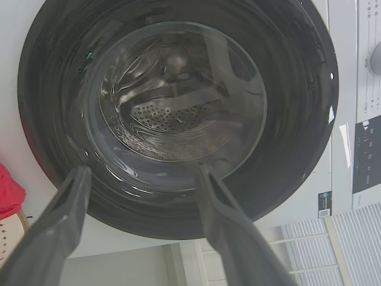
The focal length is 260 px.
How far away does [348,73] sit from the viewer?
17.39 inches

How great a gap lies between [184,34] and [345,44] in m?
0.237

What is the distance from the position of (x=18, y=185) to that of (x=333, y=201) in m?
0.633

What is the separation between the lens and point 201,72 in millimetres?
446

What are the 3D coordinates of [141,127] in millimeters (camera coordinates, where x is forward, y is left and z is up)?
(503, 96, 29)

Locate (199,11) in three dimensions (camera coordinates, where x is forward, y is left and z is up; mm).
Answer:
(368, -11, 178)

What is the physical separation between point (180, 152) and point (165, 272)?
145.1 cm

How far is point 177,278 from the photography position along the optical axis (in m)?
1.788

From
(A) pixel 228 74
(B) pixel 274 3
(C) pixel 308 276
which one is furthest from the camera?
(C) pixel 308 276

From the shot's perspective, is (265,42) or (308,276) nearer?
(265,42)

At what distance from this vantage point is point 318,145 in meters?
0.436

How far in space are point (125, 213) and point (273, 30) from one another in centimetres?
39.4

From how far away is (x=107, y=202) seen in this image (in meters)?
0.486

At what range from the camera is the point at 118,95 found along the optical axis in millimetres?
469

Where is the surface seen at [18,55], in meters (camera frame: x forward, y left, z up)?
(0.391, 0.275, 0.143)

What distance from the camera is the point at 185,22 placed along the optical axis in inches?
15.19

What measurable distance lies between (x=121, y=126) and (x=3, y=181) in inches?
9.48

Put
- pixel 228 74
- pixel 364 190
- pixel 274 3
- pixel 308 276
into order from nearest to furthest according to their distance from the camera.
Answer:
pixel 274 3
pixel 228 74
pixel 364 190
pixel 308 276

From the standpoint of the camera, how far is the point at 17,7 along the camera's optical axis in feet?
1.180

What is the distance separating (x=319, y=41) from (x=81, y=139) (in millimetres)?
391

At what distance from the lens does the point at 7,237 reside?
0.467 m

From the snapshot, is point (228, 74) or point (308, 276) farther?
point (308, 276)

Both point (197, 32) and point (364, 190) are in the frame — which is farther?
point (364, 190)
